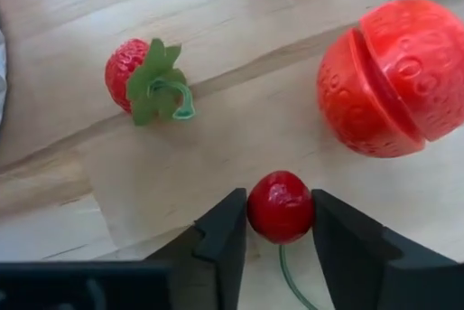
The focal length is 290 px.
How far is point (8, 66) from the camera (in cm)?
10.9
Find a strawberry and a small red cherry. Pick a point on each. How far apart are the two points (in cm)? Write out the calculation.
Strawberry: at (137, 75), depth ≈ 8.6 cm
Small red cherry: at (279, 206), depth ≈ 9.2 cm
Difference across the image ≈ 5.8 cm
Depth difference = 9.2 − 8.6 = 0.6 cm
Distance = √(difference across the image² + depth difference²) = √(5.8² + 0.6²) = 5.8 cm
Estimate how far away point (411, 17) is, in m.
0.073
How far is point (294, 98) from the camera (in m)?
0.110
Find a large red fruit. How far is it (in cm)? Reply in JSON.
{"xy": [402, 75], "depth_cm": 6.7}
